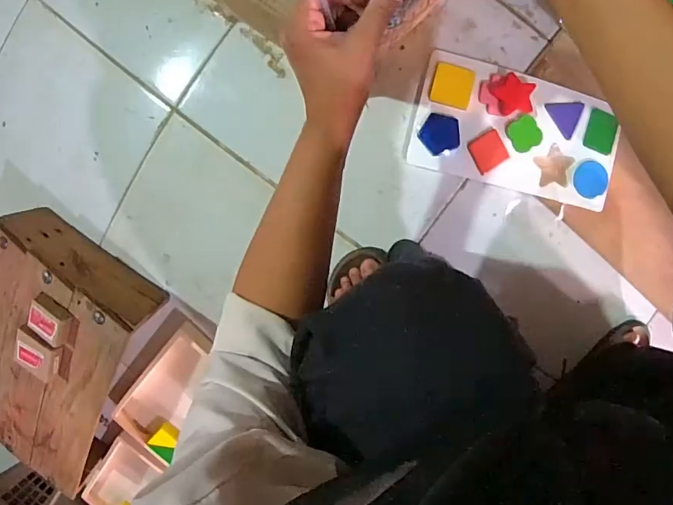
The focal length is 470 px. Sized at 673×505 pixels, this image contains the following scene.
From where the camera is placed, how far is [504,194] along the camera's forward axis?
0.624 meters

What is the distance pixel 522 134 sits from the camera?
1.951 feet

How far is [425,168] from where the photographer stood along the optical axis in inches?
24.59

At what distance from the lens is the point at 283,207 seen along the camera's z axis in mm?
365

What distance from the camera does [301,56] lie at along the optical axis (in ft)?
1.072

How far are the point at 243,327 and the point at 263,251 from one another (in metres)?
0.062

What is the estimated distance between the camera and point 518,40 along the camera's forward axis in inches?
23.20

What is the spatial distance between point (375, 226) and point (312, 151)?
33.0 cm

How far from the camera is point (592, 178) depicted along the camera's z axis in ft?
1.978

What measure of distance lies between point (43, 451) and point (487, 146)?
0.843 m

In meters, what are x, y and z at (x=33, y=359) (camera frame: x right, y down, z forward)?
(-0.422, 0.148, 0.538)

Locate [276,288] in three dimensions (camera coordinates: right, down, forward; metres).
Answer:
(-0.047, 0.028, 0.366)

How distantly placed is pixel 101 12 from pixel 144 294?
44.8 centimetres

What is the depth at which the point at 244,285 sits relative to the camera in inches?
14.87

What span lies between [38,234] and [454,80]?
64.6 centimetres

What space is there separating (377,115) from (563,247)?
0.336 meters

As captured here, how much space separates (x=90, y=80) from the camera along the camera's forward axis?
2.107 feet

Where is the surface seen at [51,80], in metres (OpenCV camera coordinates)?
(-0.489, -0.268, 0.646)
